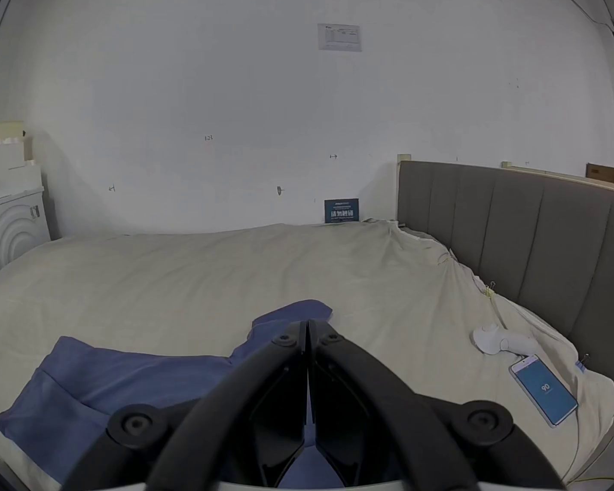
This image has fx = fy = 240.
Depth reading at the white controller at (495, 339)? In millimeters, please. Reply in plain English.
The white controller at (495, 339) sits about 336 mm away.
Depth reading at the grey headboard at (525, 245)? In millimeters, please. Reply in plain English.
The grey headboard at (525, 245) sits about 386 mm away.
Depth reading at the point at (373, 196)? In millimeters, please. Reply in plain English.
The point at (373, 196) sits about 1207 mm away.
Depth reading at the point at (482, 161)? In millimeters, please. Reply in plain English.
The point at (482, 161) sits about 1172 mm away.
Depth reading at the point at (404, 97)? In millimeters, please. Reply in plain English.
The point at (404, 97) sits about 1034 mm away.
